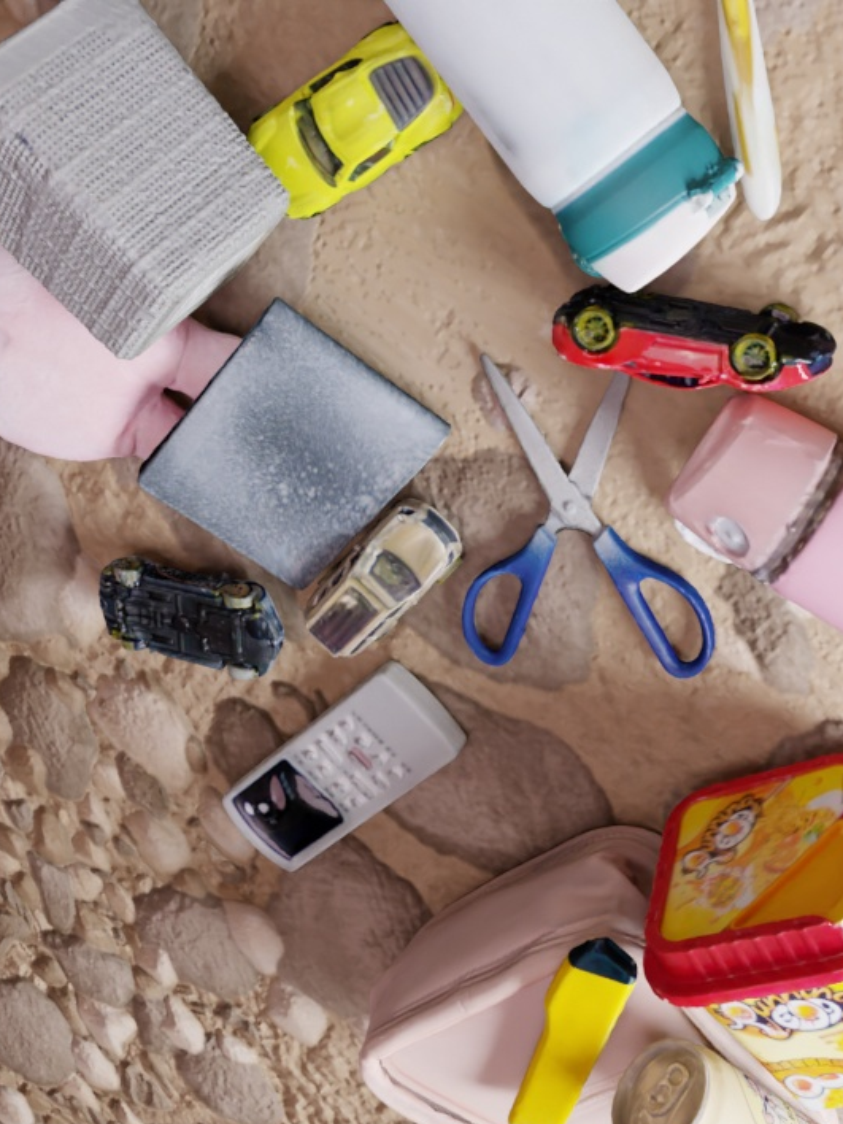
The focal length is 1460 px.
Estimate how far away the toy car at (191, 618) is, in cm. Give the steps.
Opposite edges: (99, 588), (284, 641)
Real size ≈ 9.7 cm
Size in pixels = √((284 - 99)² + (641 - 588)²) = 192 px
Depth = focal length × real size / size in pixels = 1460 × 9.7 / 192 = 73.8 cm
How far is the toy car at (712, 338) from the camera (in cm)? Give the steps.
Opposite edges: (552, 324), (834, 356)
Real size ≈ 10.9 cm
Size in pixels = √((834 - 552)² + (356 - 324)²) = 284 px
Depth = focal length × real size / size in pixels = 1460 × 10.9 / 284 = 56.0 cm
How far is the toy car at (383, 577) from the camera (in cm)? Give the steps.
Opposite edges: (317, 641), (443, 515)
Real size ≈ 8.3 cm
Size in pixels = √((443 - 317)² + (641 - 515)²) = 178 px
Depth = focal length × real size / size in pixels = 1460 × 8.3 / 178 = 68.1 cm
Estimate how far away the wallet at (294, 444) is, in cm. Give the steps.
Opposite edges: (363, 361), (219, 539)
Real size ≈ 10.4 cm
Size in pixels = √((363 - 219)² + (539 - 361)²) = 229 px
Depth = focal length × real size / size in pixels = 1460 × 10.4 / 229 = 66.3 cm
